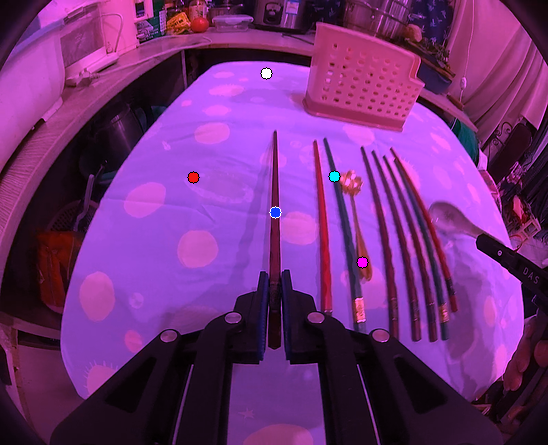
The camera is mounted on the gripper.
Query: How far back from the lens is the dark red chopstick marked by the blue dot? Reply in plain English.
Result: Depth: 18.1 cm.
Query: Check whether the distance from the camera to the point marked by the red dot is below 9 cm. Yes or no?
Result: no
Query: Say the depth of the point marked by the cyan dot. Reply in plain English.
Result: I'd estimate 22.2 cm.
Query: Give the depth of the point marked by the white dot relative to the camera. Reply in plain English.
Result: Looks like 37.9 cm.
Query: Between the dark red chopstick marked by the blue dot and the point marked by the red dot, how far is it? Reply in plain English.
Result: Around 9.5 cm.
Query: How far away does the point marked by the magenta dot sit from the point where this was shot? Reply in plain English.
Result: Its depth is about 17.3 cm.
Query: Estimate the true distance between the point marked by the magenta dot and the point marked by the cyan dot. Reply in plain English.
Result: The distance is about 9.9 cm.
